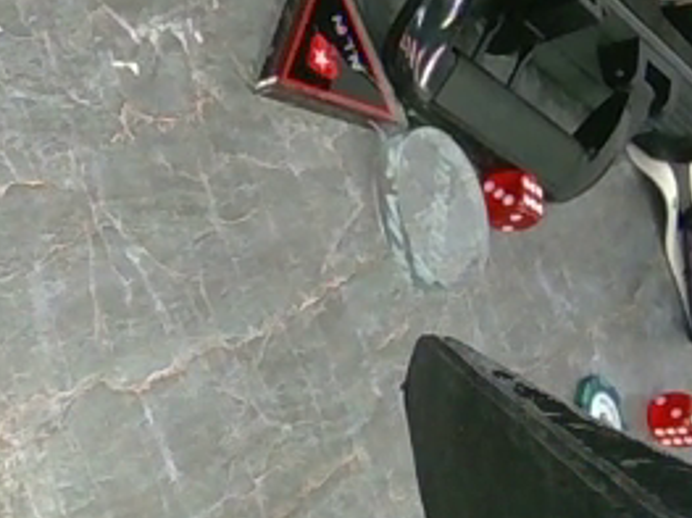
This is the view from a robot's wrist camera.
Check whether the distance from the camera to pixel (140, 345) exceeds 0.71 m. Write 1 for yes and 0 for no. 0
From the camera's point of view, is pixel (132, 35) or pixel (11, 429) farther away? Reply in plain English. Depth comparison of pixel (11, 429) and pixel (132, 35): the farther is pixel (132, 35).
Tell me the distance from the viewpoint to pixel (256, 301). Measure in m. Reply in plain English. The range from the camera to pixel (256, 301) is 0.330 m.
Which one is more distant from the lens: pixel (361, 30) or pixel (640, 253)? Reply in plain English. Checking pixel (361, 30) against pixel (640, 253), the farther from the camera turns out to be pixel (640, 253).
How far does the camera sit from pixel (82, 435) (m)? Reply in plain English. The range from the camera to pixel (82, 435) is 0.267 m.
